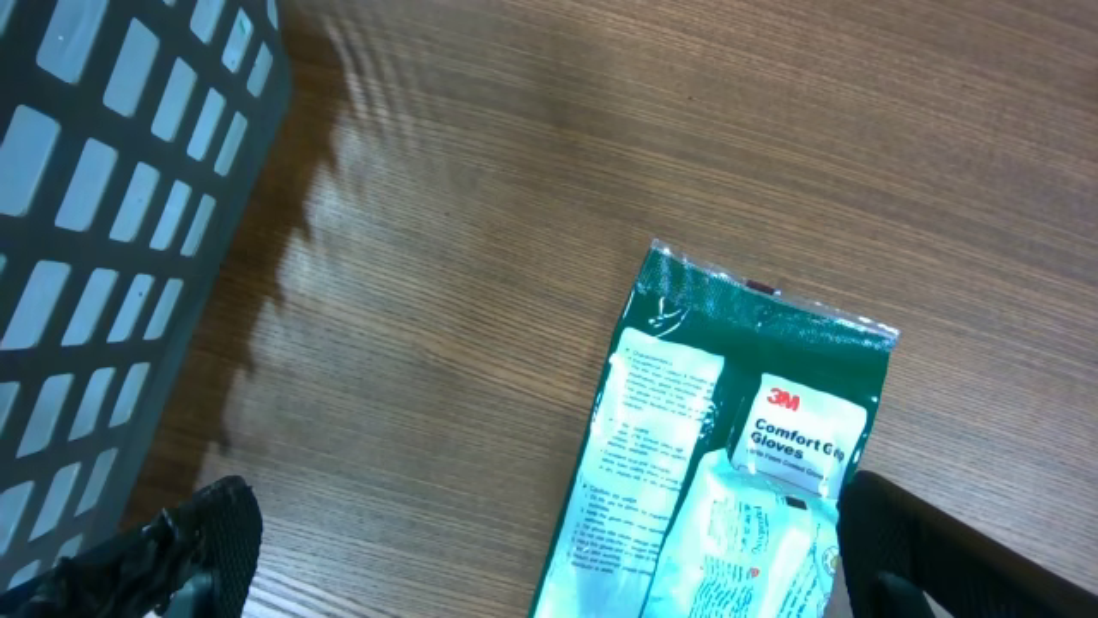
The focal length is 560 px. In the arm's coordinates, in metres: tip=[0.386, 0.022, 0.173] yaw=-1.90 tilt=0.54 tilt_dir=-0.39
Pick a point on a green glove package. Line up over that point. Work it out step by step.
Green glove package: pixel (733, 411)
Where the gripper would land: (534, 409)
Gap right in the image ≈ 0.096 m
Gap up in the image ≈ 0.000 m
Image right, in the arm's axes = (cos(yaw), sin(yaw)) = (cos(-1.90), sin(-1.90)) = (-0.323, -0.946)
Image up, in the arm's axes = (-sin(yaw), cos(yaw)) = (0.946, -0.323)
Move = gap right × image right + gap up × image up = 0.096 × (-0.323, -0.946) + 0.000 × (0.946, -0.323) = (-0.031, -0.091) m
New position = tip + move = (0.386, 0.022) + (-0.031, -0.091) = (0.355, -0.069) m
Length of the move = √((-0.031)² + (-0.091)²) = 0.096 m
Lined up to begin with (within 0.02 m)? 0.096 ≥ 0.02, so no
